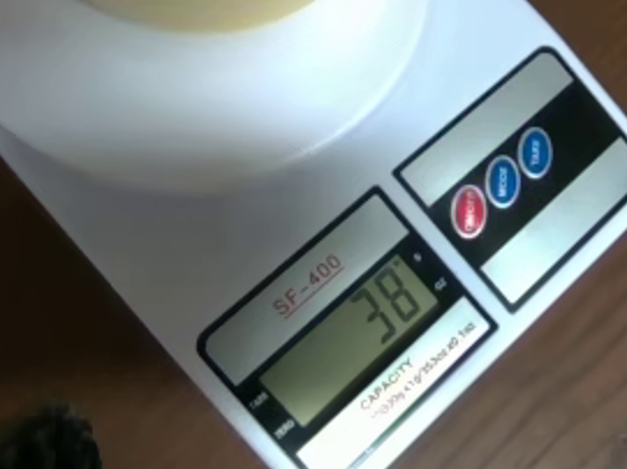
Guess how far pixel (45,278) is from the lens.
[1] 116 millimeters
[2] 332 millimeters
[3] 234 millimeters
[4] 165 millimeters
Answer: [3]
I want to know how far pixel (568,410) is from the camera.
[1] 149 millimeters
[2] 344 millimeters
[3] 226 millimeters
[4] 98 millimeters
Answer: [3]
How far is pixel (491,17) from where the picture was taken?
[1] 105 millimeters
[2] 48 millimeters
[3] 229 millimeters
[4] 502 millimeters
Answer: [3]
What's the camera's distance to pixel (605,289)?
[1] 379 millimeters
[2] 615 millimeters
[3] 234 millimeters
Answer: [3]
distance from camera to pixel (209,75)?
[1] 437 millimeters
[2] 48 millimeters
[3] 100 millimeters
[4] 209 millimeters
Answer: [4]
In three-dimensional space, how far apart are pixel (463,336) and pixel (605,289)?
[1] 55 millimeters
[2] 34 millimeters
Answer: [1]
